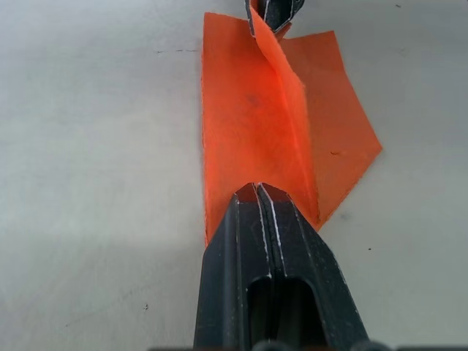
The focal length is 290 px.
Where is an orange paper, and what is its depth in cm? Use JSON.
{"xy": [287, 126], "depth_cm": 12.0}
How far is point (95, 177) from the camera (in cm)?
11.5
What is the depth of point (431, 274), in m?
0.096
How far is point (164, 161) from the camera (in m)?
0.118
